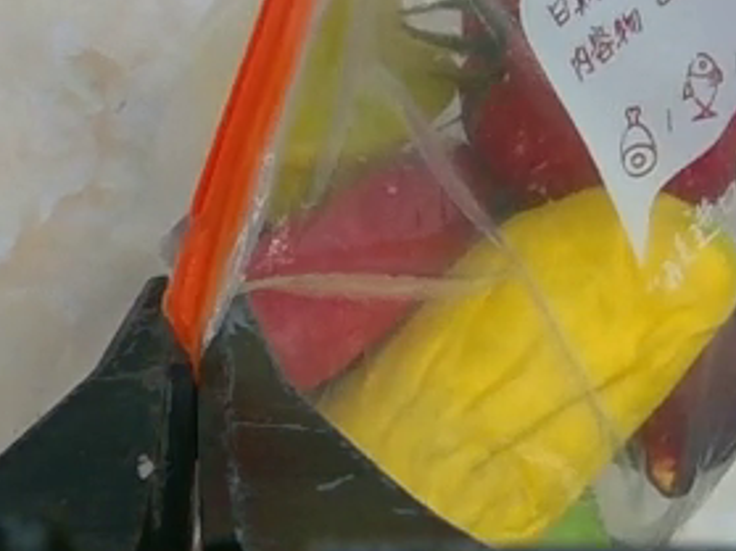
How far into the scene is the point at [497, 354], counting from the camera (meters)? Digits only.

0.220

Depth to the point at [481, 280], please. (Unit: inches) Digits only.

8.6

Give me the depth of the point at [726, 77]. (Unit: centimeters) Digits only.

22.7

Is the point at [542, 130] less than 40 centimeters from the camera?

Yes

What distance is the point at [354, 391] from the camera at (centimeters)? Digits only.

21.3

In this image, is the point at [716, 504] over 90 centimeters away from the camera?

No

